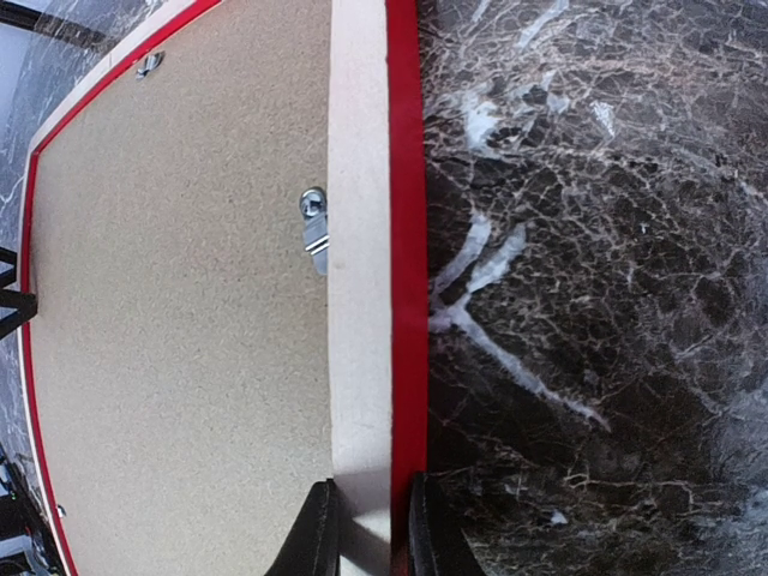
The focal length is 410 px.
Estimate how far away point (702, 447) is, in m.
0.07
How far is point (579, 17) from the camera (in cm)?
7.9
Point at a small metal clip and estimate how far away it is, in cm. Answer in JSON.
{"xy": [313, 204], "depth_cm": 10.6}
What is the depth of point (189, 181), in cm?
13.3
